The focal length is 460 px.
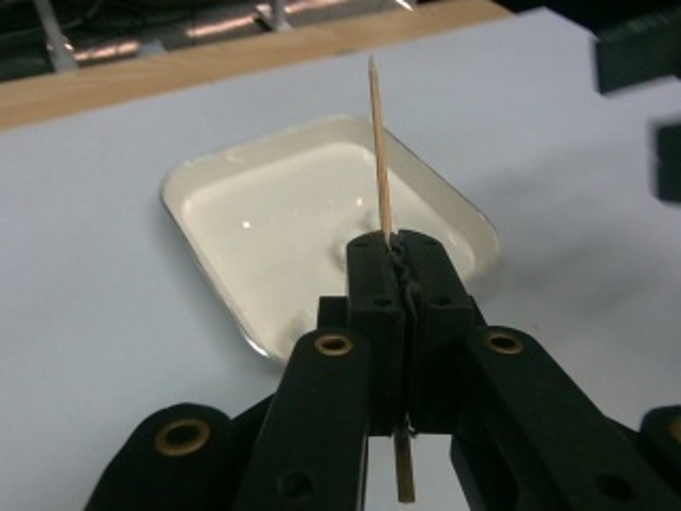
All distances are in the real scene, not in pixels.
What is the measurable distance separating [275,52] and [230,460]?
447 mm

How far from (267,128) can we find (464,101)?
0.545 ft

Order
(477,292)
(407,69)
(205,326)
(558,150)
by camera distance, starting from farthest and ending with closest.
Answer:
(407,69) > (558,150) > (477,292) > (205,326)

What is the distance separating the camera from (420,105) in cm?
36.9

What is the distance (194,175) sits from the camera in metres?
0.274

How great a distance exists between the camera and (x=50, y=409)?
0.633ft

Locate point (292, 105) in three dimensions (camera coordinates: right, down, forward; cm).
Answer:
(-3.6, -11.4, 35.3)

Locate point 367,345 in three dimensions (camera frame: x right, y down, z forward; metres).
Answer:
(0.004, 0.014, 0.072)

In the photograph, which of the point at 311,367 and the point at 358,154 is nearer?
the point at 311,367

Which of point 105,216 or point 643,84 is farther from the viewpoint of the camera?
point 105,216

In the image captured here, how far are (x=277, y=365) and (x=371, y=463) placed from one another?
0.060 metres

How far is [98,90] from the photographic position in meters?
0.379

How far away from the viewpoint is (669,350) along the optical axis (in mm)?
239

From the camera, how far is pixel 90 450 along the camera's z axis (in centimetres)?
18.4

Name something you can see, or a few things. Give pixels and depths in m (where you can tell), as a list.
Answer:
- stick (381, 160)
- tray (218, 179): 0.284 m

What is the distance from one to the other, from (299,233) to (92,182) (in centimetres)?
13.1

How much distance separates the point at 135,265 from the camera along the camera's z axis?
9.61 inches

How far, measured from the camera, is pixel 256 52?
44.1 centimetres
